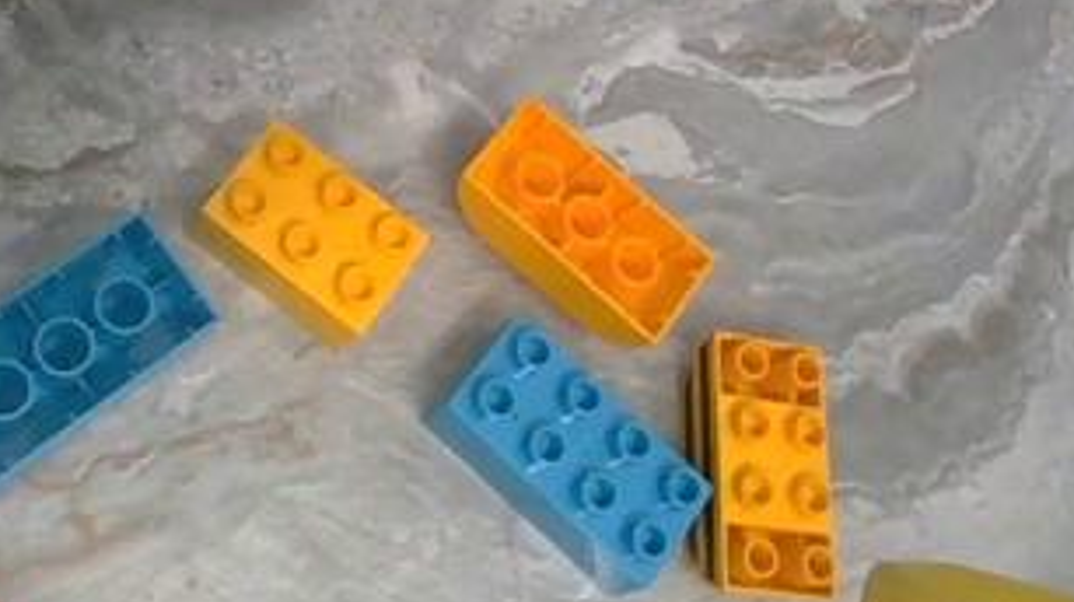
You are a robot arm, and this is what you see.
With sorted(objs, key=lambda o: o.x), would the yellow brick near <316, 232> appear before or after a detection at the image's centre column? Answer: before
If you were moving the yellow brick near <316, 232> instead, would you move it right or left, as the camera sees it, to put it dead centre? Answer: right
